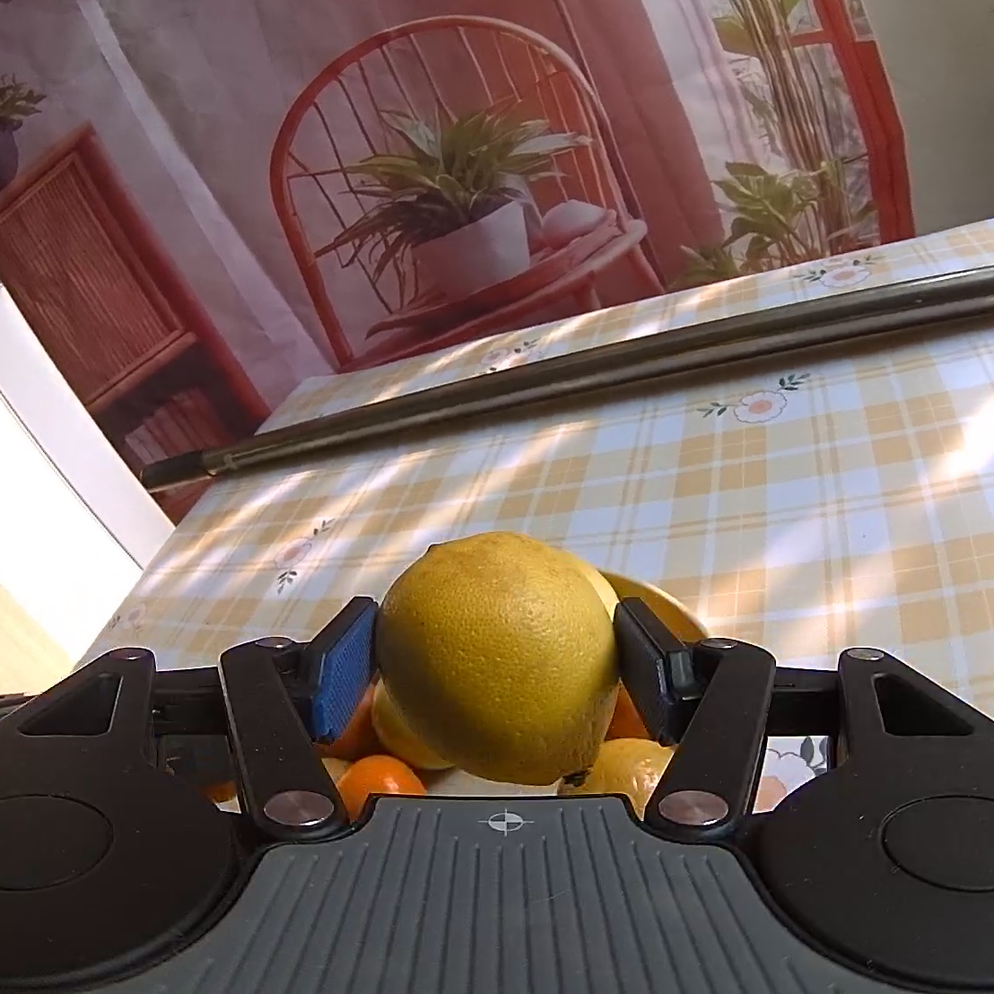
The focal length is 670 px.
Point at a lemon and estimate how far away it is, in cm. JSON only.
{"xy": [500, 658], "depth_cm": 11.3}
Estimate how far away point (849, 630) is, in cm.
23.0
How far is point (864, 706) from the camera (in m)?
0.071
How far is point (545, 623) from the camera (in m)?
0.117
